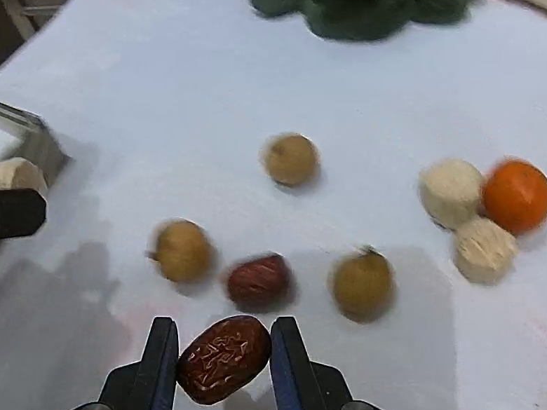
Prompt: If a pointer moved straight across the picture from right to left, would it pass the small orange @ (517,190) before the dark red wrinkled date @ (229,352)?
Response: yes

Prompt: Moving the small orange @ (517,190) only sideways to close the gap with the dark red wrinkled date, does it go right or left?
Response: left

